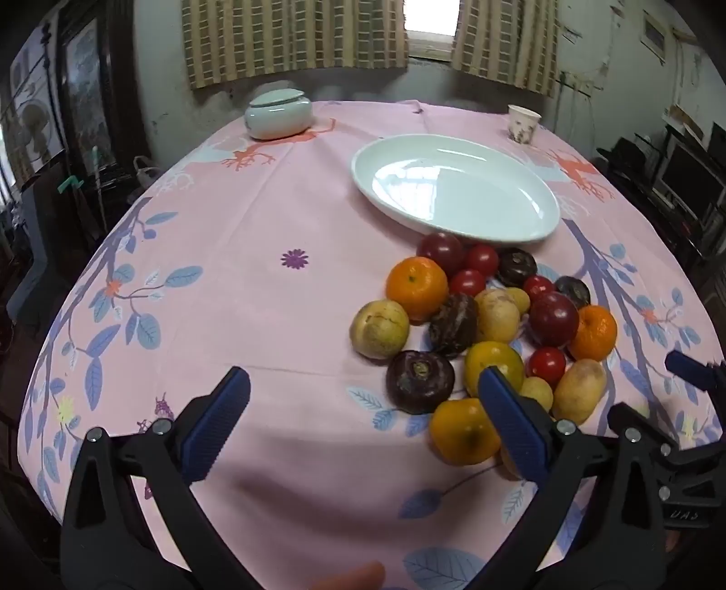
(1) What's the range from the camera to the spot at (345, 343)? [cm] Format: JSON
Solution: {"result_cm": 18.9}
(2) Along the viewing direction, how far away is the spot at (374, 274)? [cm] Format: JSON
Solution: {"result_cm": 23.2}
(3) camera to the spot at (554, 223) longer than camera to the spot at (255, 68)? Format: JSON
Solution: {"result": false}
(4) Straight-line distance, the spot at (255, 68) to the spot at (197, 164)? [cm] Format: JSON
Solution: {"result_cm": 81.5}
(5) Please compare the spot at (173, 350) and the spot at (197, 164) and say which is nearer to the camera. Format: JSON
Solution: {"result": "spot at (173, 350)"}
(6) I want to know how far the spot at (392, 144) is from the camera. [cm] Format: JSON
Solution: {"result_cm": 35.6}
(7) How far apart are the spot at (554, 223) and the spot at (392, 144) in real space, point to point? [cm] Format: JSON
Solution: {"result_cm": 24.1}
